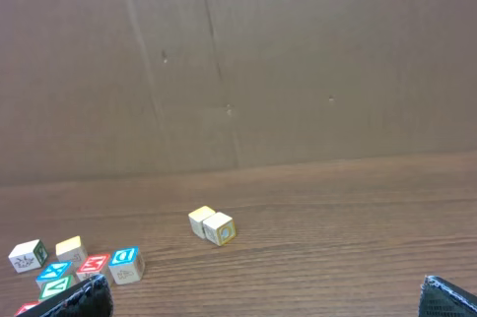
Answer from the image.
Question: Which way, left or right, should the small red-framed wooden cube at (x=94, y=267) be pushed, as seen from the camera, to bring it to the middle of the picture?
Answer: right

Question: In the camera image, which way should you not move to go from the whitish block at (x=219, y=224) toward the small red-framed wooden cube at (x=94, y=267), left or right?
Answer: right

